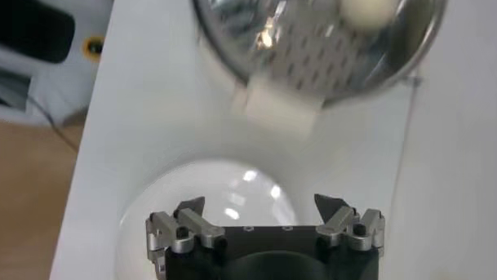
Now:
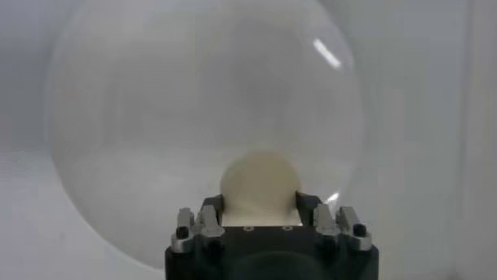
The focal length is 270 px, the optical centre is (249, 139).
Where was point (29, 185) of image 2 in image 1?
[93, 271]
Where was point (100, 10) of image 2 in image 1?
[157, 184]
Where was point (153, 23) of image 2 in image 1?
[183, 192]
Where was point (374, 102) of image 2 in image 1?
hidden
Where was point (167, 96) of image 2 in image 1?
hidden
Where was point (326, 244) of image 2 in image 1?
on the gripper
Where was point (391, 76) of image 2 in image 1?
hidden
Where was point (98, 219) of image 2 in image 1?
out of view
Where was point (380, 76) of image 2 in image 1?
hidden
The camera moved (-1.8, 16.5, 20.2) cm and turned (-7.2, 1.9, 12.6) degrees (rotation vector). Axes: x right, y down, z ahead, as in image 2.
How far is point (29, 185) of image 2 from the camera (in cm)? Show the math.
In image 1: (93, 271)
Lens distortion: small
Without the rotation = (93, 271) rotated by (7.2, -1.9, -12.6) degrees = (118, 263)
Parallax in x = 118 - 29 = 89 px
Pixels from centre = 118 - 249 = -131 px
Depth = (focal length · move right - pixels from centre · move ahead) / parallax = (270 · (-1.8) - (-131) · 20.2) / 89 = (-486 - (-2646.2)) / 89 = 2160.2 / 89 = 24.3 cm
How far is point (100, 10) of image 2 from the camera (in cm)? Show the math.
In image 1: (157, 184)
Lens distortion: small
Without the rotation = (157, 184) rotated by (7.2, -1.9, -12.6) degrees = (157, 170)
Parallax in y = 170 - 10 = 160 px
Pixels from centre = 170 - 139 = 31 px
Depth = (focal length · move down - pixels from centre · move ahead) / parallax = (270 · 16.5 - 31 · 20.2) / 160 = (4455 - 626.2) / 160 = 3828.8 / 160 = 23.9 cm
